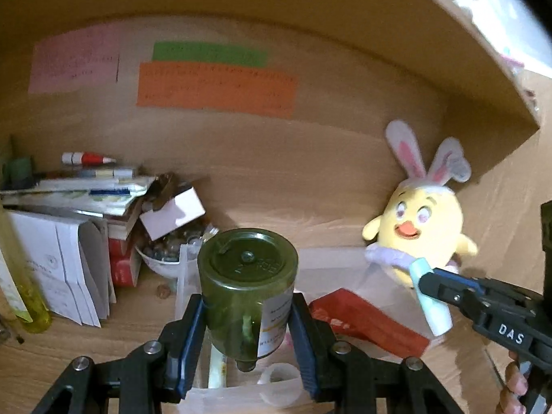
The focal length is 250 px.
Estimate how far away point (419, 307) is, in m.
0.22
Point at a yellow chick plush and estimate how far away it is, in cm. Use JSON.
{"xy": [421, 220], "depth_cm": 30.6}
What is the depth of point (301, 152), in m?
0.34
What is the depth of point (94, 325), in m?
0.23
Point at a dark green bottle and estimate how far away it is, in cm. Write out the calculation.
Pixel: (246, 267)
Edges: (205, 305), (292, 292)
Size in the image = √((292 - 205)² + (305 - 292)²) = 88 px
Real size ≈ 3.5 cm
Distance from the camera = focal length × real size / size in the image = 250 × 3.5 / 88 = 9.9 cm
